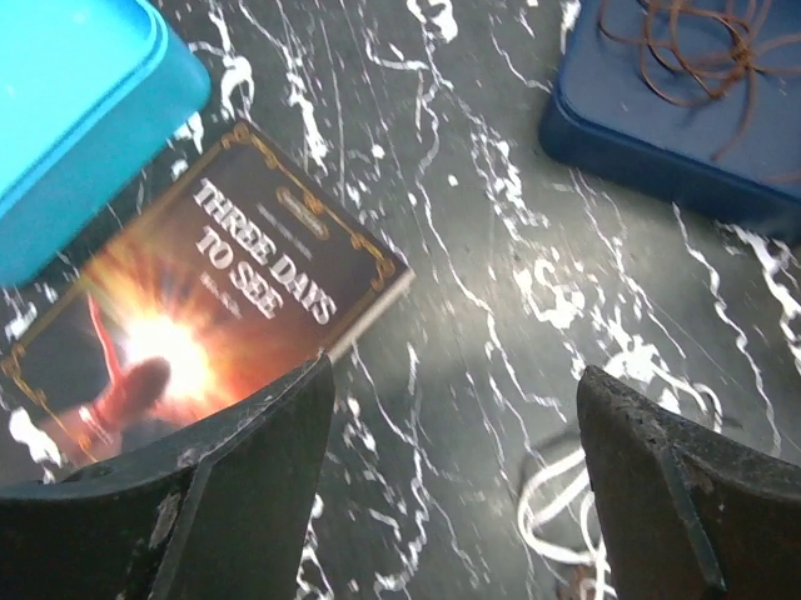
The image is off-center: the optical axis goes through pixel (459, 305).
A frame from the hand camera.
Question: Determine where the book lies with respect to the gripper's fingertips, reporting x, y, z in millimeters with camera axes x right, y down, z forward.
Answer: -123, -31, 161

